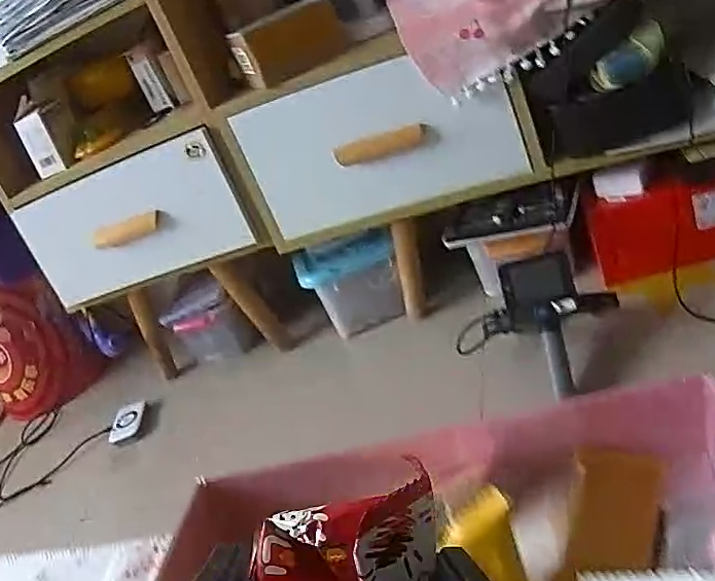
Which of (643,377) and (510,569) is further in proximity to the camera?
(643,377)

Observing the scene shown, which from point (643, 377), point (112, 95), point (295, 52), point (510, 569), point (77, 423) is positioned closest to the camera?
point (510, 569)

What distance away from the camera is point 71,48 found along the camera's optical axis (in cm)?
114.2

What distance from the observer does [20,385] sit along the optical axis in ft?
4.40

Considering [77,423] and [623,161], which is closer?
[623,161]

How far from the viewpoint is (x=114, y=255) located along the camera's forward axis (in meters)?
1.13

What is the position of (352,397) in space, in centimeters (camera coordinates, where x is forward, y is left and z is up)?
(105.6, 0.7, -14.8)

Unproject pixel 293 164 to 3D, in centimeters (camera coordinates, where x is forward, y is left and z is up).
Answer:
(102.0, 8.5, 17.1)

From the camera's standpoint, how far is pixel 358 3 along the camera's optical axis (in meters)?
1.08

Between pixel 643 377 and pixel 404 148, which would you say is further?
pixel 404 148

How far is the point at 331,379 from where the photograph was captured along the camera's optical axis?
1114 millimetres

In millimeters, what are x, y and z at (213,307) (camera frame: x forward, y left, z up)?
(1217, 231, -26)

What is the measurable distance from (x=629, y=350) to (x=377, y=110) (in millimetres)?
439

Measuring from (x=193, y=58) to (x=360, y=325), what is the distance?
0.48 metres

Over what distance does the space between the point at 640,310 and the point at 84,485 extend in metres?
0.86

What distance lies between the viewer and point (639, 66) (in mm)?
857

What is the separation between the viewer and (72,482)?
1133mm

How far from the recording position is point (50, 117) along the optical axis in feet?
3.58

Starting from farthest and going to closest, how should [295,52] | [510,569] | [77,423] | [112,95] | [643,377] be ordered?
1. [77,423]
2. [112,95]
3. [295,52]
4. [643,377]
5. [510,569]

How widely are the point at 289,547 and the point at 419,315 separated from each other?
3.395 feet

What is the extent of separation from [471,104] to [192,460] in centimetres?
62.8

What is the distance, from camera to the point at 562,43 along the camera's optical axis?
2.905 ft

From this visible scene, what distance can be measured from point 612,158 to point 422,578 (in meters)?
0.92
